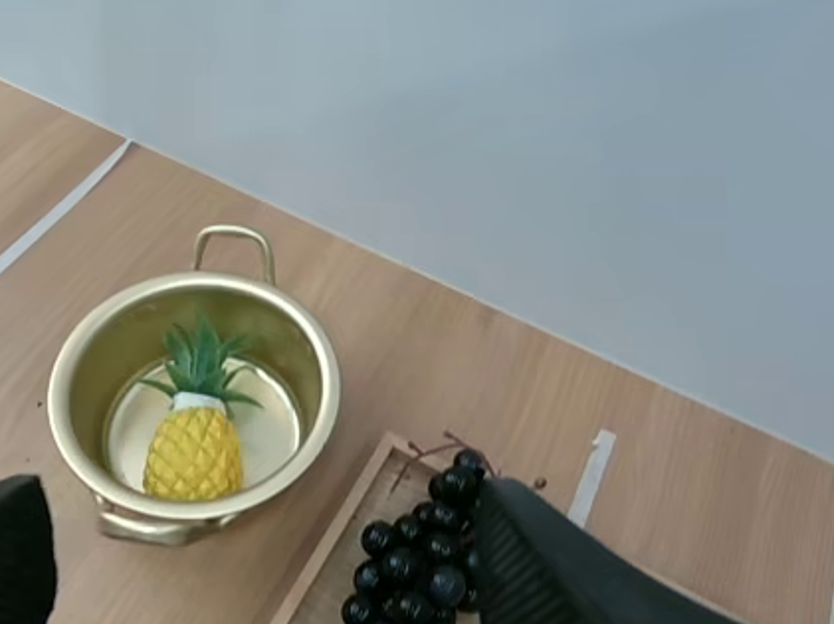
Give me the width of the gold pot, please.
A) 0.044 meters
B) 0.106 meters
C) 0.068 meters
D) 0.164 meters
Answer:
D
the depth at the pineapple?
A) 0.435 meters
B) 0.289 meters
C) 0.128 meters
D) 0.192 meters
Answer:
A
